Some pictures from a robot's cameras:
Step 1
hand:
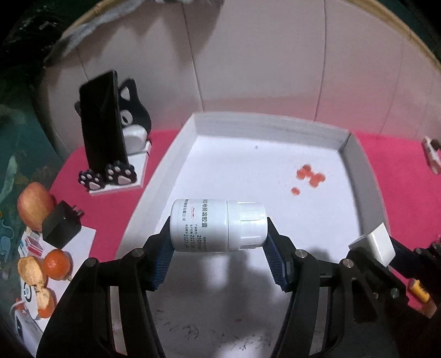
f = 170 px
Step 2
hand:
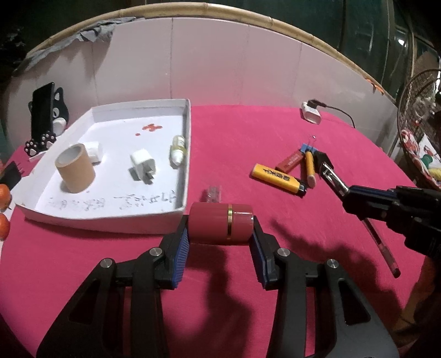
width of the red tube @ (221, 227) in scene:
2.7 cm
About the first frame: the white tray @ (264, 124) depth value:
22.9 cm
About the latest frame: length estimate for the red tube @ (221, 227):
4.0 cm
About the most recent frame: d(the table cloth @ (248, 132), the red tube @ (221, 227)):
26.7 cm
